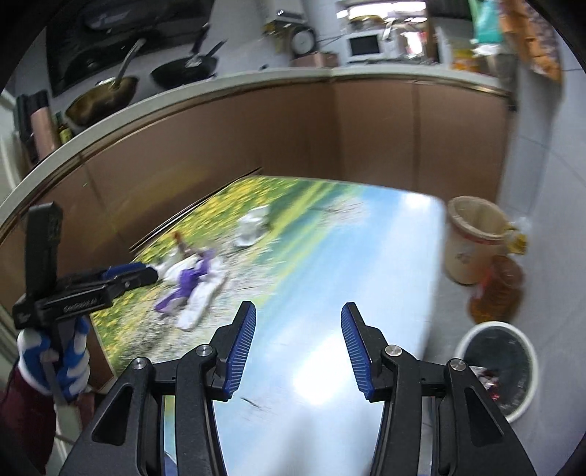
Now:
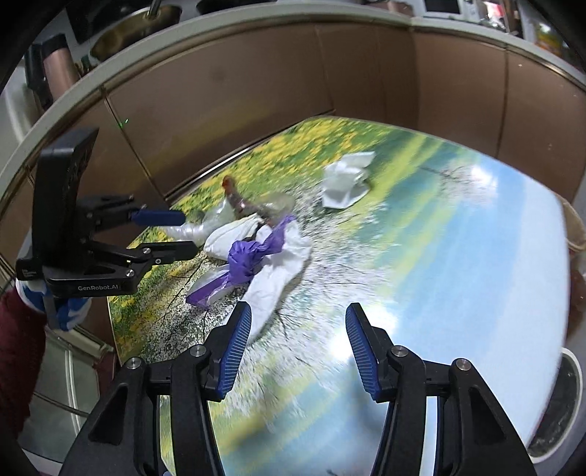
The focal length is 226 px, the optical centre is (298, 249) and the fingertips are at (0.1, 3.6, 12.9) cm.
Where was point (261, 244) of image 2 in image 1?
[197, 269]
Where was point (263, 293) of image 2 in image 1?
[199, 296]
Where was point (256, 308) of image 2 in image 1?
[195, 306]
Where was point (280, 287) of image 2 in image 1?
[209, 294]
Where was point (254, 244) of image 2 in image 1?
[193, 270]
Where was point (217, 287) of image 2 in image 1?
[173, 298]
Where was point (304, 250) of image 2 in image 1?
[223, 272]
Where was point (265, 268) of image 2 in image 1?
[200, 283]
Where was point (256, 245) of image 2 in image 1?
[195, 270]
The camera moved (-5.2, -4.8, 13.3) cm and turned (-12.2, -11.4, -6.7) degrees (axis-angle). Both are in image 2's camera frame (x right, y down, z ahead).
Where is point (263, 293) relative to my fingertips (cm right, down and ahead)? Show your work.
Match in image 1: (199, 296)
Lens distortion: too large to triangulate
Depth ≈ 19.2 cm
Right of the camera = (x - centre x) × depth / focal length = (263 - 298) × 19.2 / 226 = -3.0 cm
Down from the camera = (y - centre y) × depth / focal length = (293 - 249) × 19.2 / 226 = 3.7 cm
Offset = (right, down, depth) - fingertips = (-3.0, 3.7, 19.2) - (0.1, 3.6, 12.9) = (-3.1, 0.1, 6.3) cm
Between the fingers? no
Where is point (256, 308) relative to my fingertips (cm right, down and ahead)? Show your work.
Match in image 1: (195, 306)
Lens distortion: too large to triangulate
Depth ≈ 18.7 cm
Right of the camera ≈ -3.6 cm
Down from the camera ≈ 5.0 cm
Offset = (right, down, depth) - fingertips = (-3.6, 5.0, 18.7) - (0.1, 3.6, 12.9) = (-3.7, 1.4, 5.8) cm
Between the fingers? no
